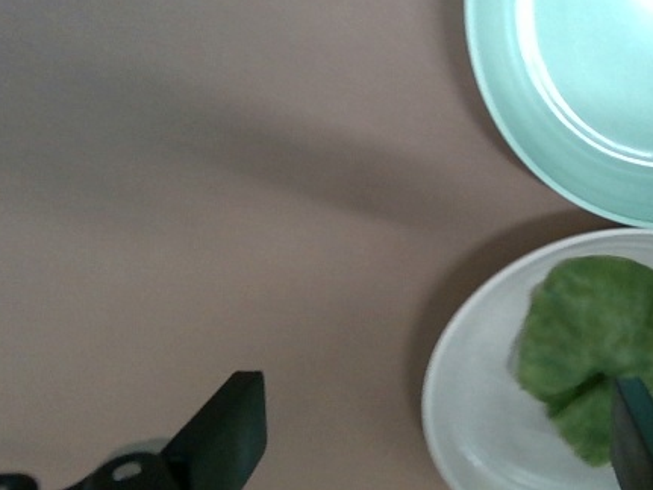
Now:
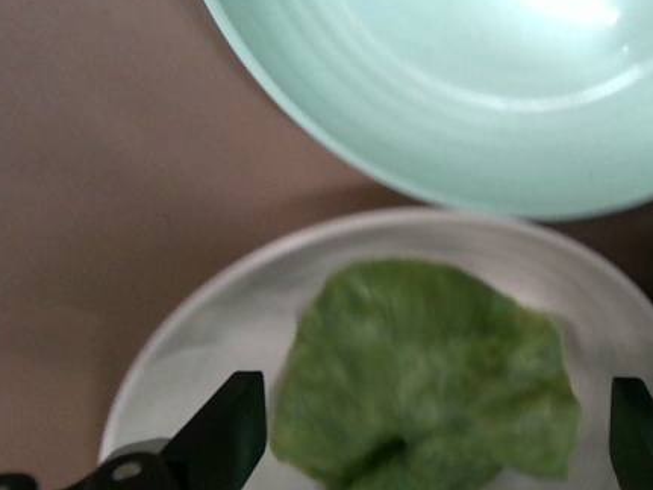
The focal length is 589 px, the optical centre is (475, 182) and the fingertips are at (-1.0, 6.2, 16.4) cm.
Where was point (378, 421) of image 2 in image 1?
[590, 362]
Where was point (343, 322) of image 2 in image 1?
[563, 299]
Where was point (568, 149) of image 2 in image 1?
out of view
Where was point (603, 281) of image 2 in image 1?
out of view
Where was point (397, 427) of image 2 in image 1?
[603, 366]
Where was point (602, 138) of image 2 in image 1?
out of view
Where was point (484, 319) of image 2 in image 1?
out of view
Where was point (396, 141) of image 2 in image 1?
[601, 188]
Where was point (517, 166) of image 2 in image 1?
out of view
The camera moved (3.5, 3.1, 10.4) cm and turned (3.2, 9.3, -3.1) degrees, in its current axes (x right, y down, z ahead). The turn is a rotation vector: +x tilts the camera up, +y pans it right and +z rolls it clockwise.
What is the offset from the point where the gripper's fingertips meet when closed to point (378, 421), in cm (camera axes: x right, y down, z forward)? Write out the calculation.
Match in image 1: (590, 362)
Lens distortion: small
Corrected for the turn = (590, 362) rotated by (-3.2, -9.3, 3.1) degrees = (483, 399)
Parallax in x = 483 - 378 = 105 px
Pixels from centre = 483 - 475 = 8 px
Depth = (focal length * move right - pixels from centre * move ahead) / parallax = (589 * 3.5 - 8 * 10.4) / 105 = (2061.5 - 83.2) / 105 = 1978.3 / 105 = 18.8 cm
Right of the camera = (x - centre x) * depth / focal length = (378 - 475) * 18.8 / 589 = -3.1 cm
Down from the camera = (y - centre y) * depth / focal length = (421 - 182) * 18.8 / 589 = 7.6 cm
Offset = (right, down, depth) - fingertips = (-3.1, 7.6, 18.8) - (-1.0, 6.2, 16.4) = (-2.1, 1.4, 2.4) cm
Between the fingers? no
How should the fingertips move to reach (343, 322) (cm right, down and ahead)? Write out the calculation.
Match in image 1: (563, 299)
Lens distortion: small
Corrected for the turn = (563, 299) rotated by (-3.2, -9.3, 3.1) degrees = (460, 334)
Parallax in x = 460 - 343 = 117 px
Pixels from centre = 460 - 475 = -15 px
Depth = (focal length * move right - pixels from centre * move ahead) / parallax = (589 * 3.5 - (-15) * 10.4) / 117 = (2061.5 - (-156)) / 117 = 2217.5 / 117 = 19.0 cm
Right of the camera = (x - centre x) * depth / focal length = (343 - 475) * 19.0 / 589 = -4.3 cm
Down from the camera = (y - centre y) * depth / focal length = (322 - 182) * 19.0 / 589 = 4.5 cm
Offset = (right, down, depth) - fingertips = (-4.3, 4.5, 19.0) - (-1.0, 6.2, 16.4) = (-3.3, -1.7, 2.6) cm
Between the fingers? no
